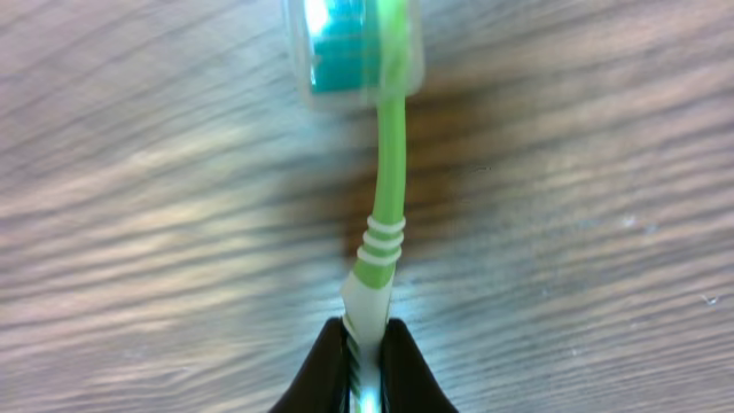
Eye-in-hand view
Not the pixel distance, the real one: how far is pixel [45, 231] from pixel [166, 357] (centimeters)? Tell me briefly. Close to 5.5 cm.
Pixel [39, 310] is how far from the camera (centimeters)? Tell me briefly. Close to 12.3 cm.
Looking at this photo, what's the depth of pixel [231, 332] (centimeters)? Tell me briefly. Its depth is about 12.2 cm.
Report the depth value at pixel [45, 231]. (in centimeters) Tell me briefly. The depth is 11.3 cm.
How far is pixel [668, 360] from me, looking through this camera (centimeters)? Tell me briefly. Around 11.7 cm.
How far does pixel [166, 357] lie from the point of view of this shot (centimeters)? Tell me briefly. The camera is 12.7 cm from pixel [166, 357].
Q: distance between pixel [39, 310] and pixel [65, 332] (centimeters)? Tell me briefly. That's roughly 1.1 cm.
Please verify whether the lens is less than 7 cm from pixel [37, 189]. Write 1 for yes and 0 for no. 0
